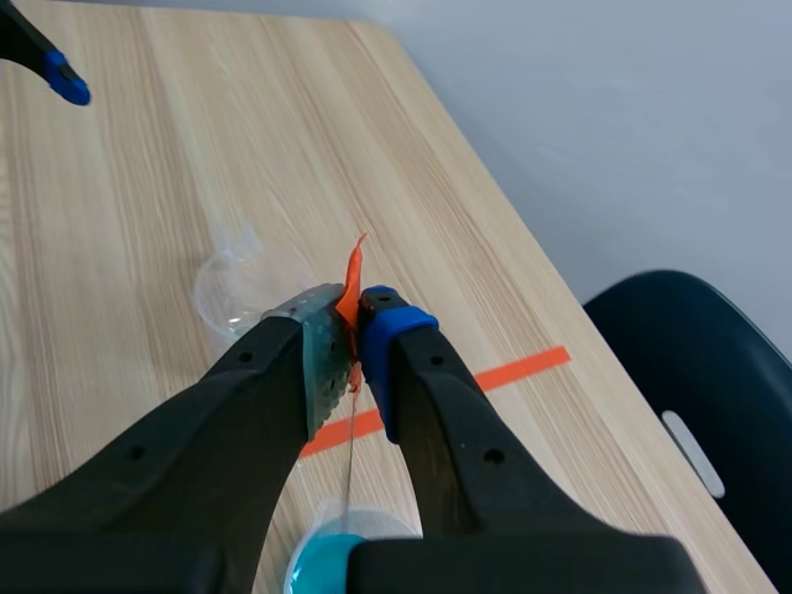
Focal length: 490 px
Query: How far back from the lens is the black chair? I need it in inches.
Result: 23.0
